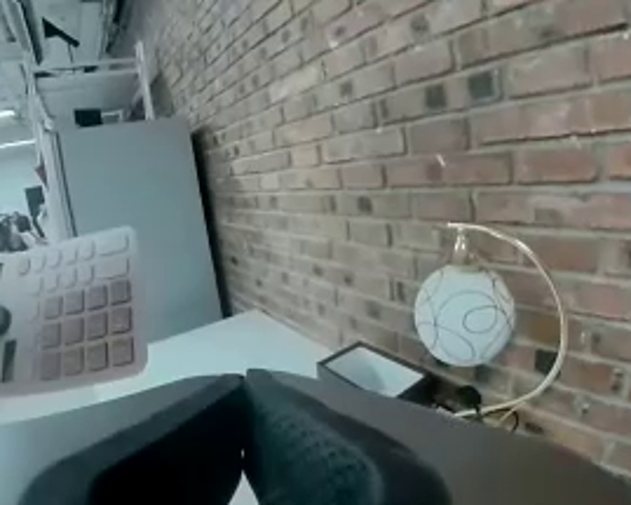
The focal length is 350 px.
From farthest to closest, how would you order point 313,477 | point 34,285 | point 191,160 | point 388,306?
point 191,160, point 388,306, point 34,285, point 313,477

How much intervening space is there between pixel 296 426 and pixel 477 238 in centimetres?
53.6

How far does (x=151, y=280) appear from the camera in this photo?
1.232 m

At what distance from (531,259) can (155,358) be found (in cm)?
98.3

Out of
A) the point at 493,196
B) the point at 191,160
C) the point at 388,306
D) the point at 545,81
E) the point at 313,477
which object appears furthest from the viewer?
the point at 191,160

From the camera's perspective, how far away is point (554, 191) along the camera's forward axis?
442mm

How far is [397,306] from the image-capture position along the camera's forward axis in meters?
0.738

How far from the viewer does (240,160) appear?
1.113 m

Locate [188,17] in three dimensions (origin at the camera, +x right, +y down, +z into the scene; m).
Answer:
(-0.478, -0.922, 1.144)

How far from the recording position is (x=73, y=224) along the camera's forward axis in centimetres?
103.0

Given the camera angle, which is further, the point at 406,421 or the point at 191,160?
the point at 191,160

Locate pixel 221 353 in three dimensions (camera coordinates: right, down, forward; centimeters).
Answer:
(-26.5, 30.0, 101.0)

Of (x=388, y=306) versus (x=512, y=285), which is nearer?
(x=512, y=285)

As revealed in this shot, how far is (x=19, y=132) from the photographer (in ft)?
10.680

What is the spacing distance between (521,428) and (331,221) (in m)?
0.556

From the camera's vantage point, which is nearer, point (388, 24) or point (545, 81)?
point (545, 81)

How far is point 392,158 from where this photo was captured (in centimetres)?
63.9

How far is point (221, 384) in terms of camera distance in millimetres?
105

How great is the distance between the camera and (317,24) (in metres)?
0.663

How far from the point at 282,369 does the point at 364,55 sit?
0.753 metres

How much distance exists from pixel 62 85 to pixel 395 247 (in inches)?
71.79

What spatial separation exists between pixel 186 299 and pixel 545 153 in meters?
1.246

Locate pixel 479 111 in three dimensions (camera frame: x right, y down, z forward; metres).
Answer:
(0.247, -0.197, 0.484)
